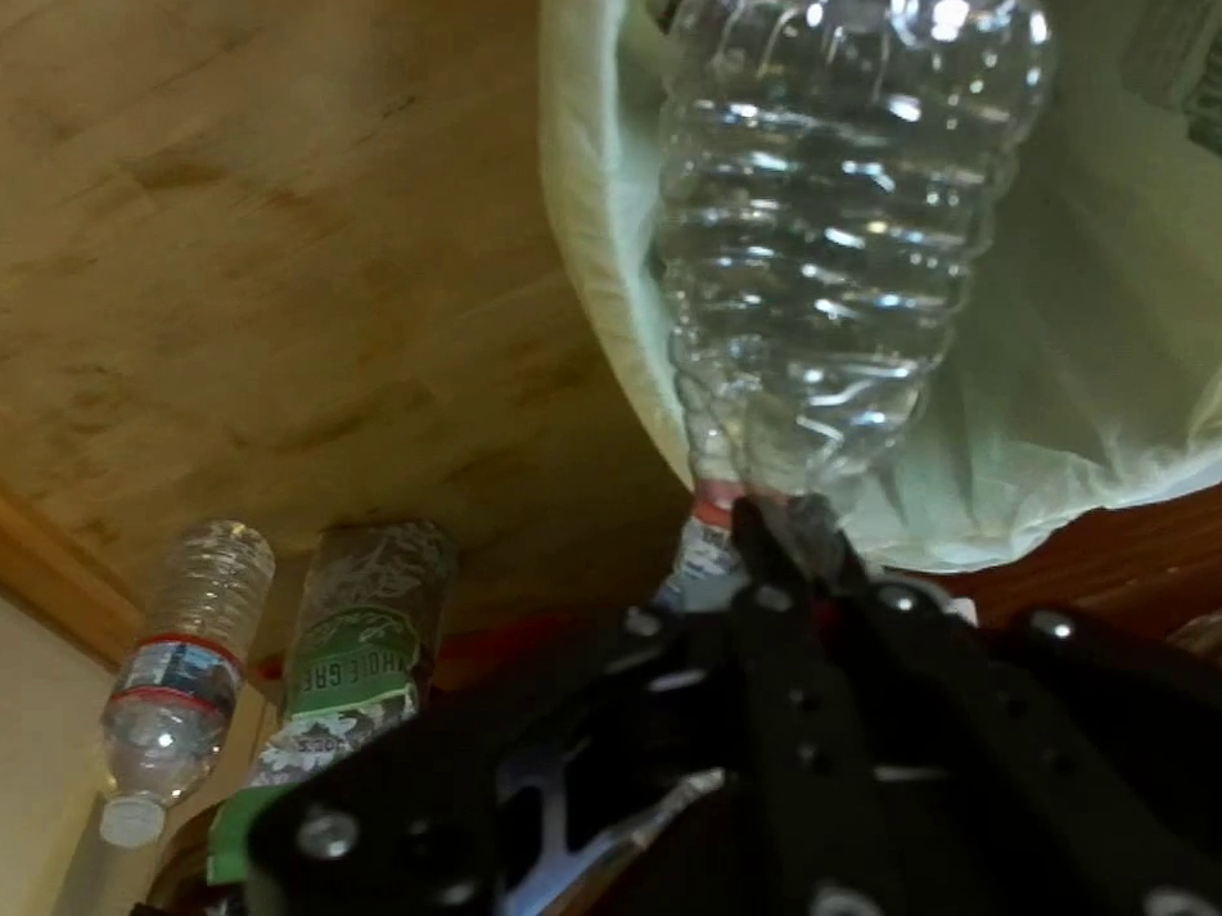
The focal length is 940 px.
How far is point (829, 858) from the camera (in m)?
0.073
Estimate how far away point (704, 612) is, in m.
0.134
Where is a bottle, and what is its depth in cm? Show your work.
Pixel: (171, 702)
Edge pixels: (118, 846), (239, 522)
Span in pixels = sqrt((239 - 118)**2 + (846 - 522)**2) = 346 px
Physical span ~ 19.6 cm
Distance = focal length * physical span / span in pixels = 940 * 19.6 / 346 = 53.2 cm
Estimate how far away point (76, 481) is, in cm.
57.0
